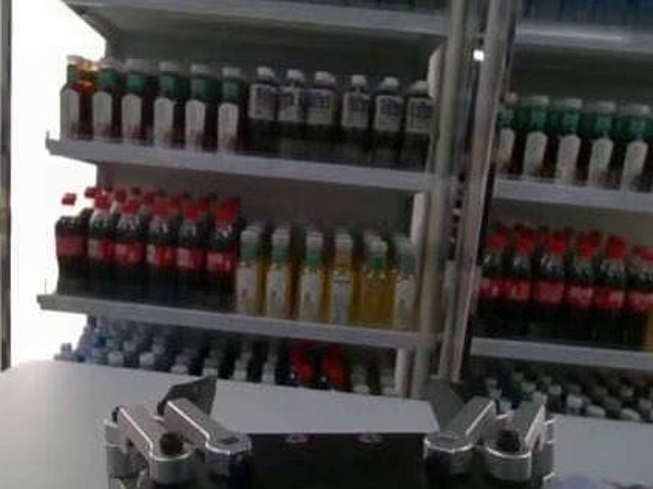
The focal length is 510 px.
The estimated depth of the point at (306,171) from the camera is 44.7in.
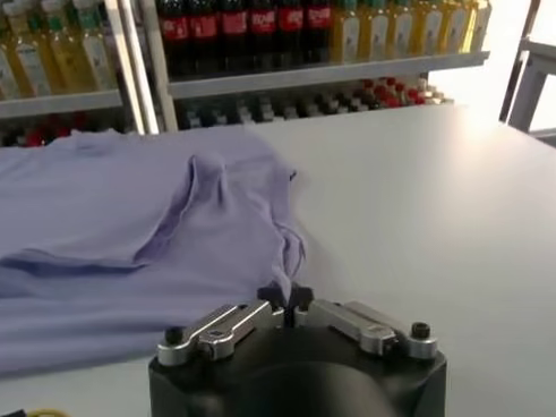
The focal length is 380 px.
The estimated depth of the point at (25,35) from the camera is 33.1in.
